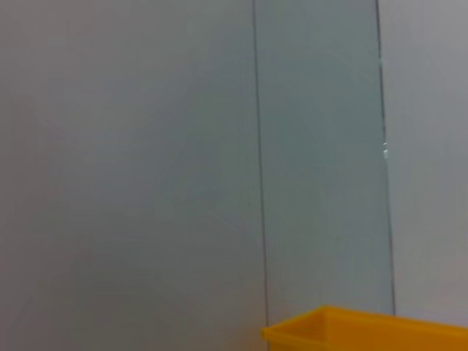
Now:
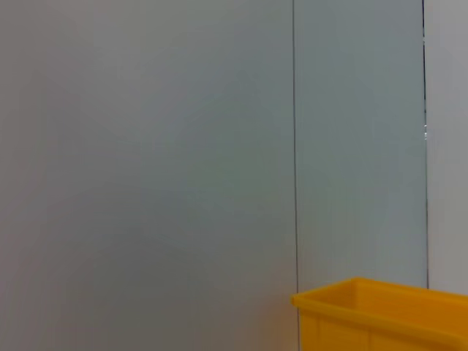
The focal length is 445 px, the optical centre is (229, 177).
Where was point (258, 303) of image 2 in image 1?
[228, 338]
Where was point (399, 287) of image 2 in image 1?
[367, 316]
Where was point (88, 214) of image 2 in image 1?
[52, 255]
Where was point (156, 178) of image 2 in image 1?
[123, 215]
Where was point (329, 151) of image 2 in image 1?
[296, 181]
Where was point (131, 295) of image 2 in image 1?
[97, 336]
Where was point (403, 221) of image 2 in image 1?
[369, 247]
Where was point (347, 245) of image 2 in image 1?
[316, 273]
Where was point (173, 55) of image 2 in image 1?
[141, 92]
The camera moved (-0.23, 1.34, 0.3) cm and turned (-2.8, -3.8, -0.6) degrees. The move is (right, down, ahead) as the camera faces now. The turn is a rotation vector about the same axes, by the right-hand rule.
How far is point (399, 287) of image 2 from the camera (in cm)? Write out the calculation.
Same point in image 1: (367, 316)
Lens distortion: small
Without the rotation = (367, 316) rotated by (2.8, 3.8, 0.6) degrees = (396, 297)
Shift in y = 297 - 287 = 10 px
Pixels from centre = 297 - 177 = 120 px
Depth = (focal length * move down - pixels from centre * move ahead) / shift = (445 * 1.34 - 120 * 0.3) / 10 = (596.3 - 36) / 10 = 560.3 / 10 = 56.0 cm
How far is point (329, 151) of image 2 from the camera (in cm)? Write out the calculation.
Same point in image 1: (296, 181)
Lens distortion: small
Without the rotation = (296, 181) rotated by (2.8, 3.8, 0.6) degrees = (327, 160)
Shift in y = 160 - 151 = 9 px, too small to triangulate
Depth ~ 65.3 cm
